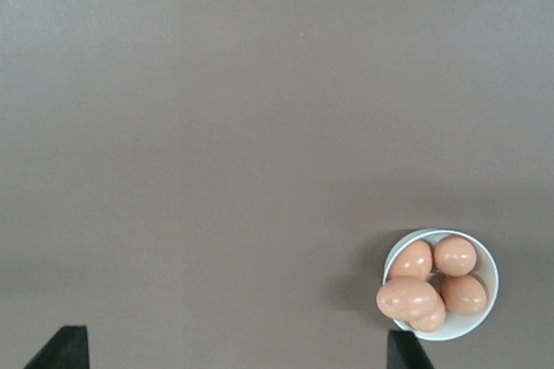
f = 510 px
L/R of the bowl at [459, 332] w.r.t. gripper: right
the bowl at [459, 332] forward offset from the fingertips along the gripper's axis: 0.345m
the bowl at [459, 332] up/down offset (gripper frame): down by 0.167m
